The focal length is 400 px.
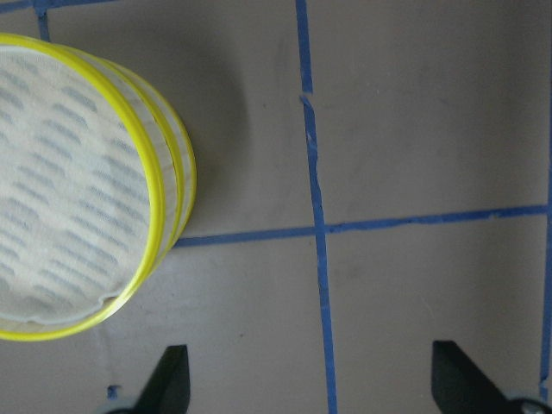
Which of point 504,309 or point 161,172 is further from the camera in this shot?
point 504,309

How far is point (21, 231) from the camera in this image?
0.322 meters

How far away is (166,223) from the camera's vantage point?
0.302 meters

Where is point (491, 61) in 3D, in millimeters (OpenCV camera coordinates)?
(199, -136, 374)

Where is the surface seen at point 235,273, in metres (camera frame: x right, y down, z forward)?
(-0.044, 0.070, 0.419)

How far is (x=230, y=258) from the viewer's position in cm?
41.5

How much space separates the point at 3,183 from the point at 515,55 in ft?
1.504

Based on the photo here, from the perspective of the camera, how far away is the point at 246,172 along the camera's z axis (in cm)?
39.7

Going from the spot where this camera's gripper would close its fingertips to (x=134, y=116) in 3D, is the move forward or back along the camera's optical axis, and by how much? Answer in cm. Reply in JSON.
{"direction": "forward", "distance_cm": 11.3}

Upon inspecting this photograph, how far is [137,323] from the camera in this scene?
431 mm

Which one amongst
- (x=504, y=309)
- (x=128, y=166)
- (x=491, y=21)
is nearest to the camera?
(x=128, y=166)

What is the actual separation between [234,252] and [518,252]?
29.2cm

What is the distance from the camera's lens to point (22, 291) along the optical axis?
1.084ft

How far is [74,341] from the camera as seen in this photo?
0.437 meters

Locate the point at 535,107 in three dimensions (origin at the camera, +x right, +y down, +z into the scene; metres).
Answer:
(0.246, -0.095, 0.382)

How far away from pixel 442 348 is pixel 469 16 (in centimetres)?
34.1

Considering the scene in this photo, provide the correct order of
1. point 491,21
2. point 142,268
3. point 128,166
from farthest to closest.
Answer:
point 491,21, point 128,166, point 142,268

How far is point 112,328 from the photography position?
0.433 metres

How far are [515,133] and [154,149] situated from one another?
33.4 centimetres

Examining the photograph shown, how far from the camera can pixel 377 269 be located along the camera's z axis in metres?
0.416

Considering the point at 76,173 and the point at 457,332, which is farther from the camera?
the point at 457,332

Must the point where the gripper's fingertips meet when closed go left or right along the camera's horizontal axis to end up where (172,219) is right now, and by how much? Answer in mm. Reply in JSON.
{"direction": "left", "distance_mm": 96}

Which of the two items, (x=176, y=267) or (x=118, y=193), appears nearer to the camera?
(x=118, y=193)

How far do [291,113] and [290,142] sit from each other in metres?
0.028

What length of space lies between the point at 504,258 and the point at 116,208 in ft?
1.236

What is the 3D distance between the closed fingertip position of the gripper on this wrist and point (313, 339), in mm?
287

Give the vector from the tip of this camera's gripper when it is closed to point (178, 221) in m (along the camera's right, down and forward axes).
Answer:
(-0.097, -0.045, 0.186)
